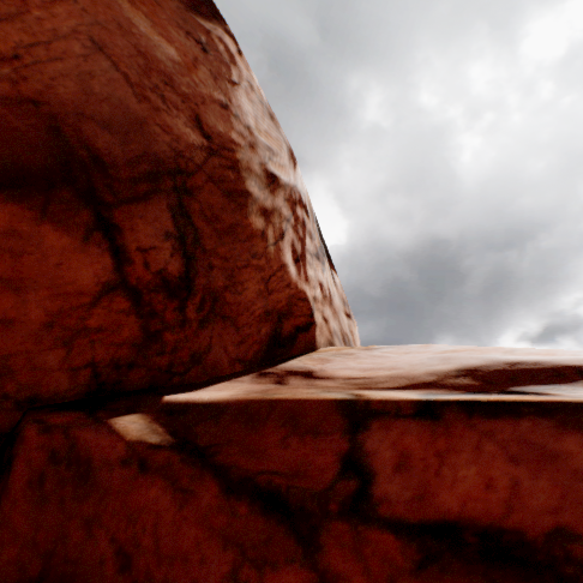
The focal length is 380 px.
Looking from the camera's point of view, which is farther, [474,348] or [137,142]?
[474,348]

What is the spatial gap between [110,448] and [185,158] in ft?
12.9

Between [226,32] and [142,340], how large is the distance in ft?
21.2

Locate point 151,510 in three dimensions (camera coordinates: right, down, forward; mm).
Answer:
(-1294, 2031, 3373)

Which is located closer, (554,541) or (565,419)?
(554,541)

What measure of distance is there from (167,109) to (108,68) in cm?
87

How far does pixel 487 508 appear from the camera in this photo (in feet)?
9.54

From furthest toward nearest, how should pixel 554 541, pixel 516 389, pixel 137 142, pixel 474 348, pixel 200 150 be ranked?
pixel 474 348
pixel 200 150
pixel 137 142
pixel 516 389
pixel 554 541

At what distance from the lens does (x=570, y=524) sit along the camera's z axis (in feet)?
8.81

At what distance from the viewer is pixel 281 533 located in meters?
3.10

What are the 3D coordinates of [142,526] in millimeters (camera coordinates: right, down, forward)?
(-1359, 2138, 3304)

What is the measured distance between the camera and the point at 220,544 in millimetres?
3123

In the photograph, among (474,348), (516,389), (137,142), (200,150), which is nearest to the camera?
(516,389)

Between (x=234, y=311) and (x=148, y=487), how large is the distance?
3.36m

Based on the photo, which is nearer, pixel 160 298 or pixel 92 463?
pixel 92 463

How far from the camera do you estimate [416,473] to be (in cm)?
326

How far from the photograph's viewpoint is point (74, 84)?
5.18 meters

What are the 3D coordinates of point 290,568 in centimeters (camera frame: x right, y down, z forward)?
(-1, 223, 293)

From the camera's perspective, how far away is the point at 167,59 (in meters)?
6.34

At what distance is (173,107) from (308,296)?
412 centimetres

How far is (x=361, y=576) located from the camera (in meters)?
2.78

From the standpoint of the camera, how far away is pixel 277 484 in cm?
335

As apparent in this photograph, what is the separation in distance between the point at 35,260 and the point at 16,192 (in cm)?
79
